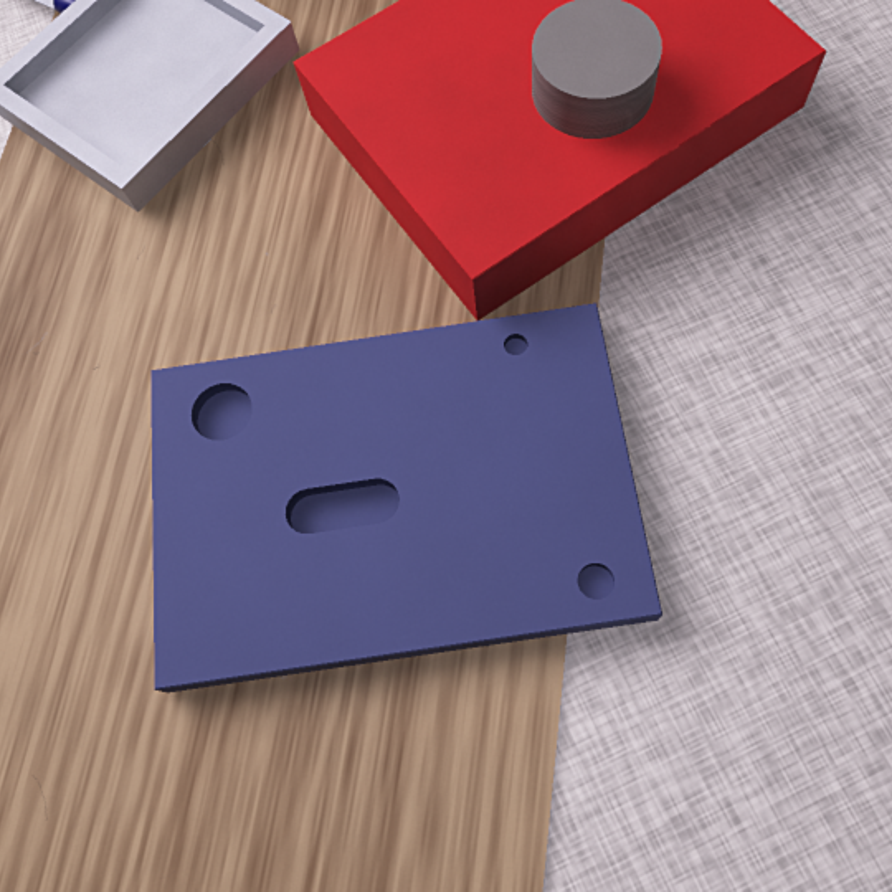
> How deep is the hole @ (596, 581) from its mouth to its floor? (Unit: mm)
5
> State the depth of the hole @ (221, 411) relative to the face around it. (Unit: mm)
7
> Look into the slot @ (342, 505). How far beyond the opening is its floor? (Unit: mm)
8
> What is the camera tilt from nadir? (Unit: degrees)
21
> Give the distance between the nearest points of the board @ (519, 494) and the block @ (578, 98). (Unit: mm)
6
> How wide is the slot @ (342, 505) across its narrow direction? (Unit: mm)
17
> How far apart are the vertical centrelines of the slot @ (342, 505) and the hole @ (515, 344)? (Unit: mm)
88
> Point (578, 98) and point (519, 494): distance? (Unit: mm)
144
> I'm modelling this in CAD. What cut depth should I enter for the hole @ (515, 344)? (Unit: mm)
4
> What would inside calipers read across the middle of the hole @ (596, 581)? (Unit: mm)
13
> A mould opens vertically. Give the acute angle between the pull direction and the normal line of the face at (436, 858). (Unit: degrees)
0
